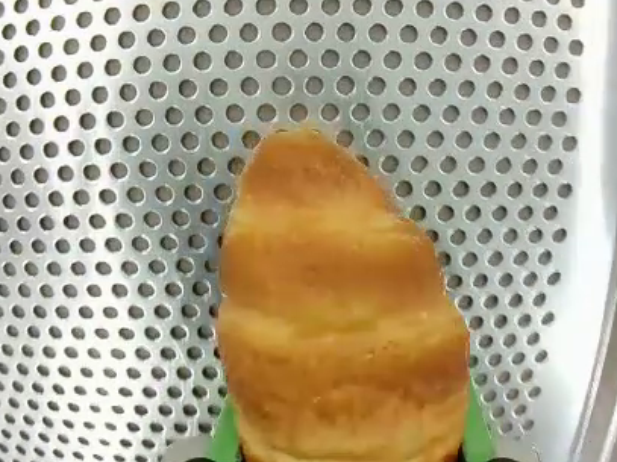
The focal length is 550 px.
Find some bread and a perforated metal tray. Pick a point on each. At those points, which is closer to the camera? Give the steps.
Bread: pixel (343, 338), depth ≈ 9.9 cm
Perforated metal tray: pixel (87, 43), depth ≈ 12.6 cm
Compare the depths: 9.9 < 12.6
Closer: bread
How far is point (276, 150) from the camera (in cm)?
11.0
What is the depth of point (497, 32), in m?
0.137
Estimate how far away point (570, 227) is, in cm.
15.5
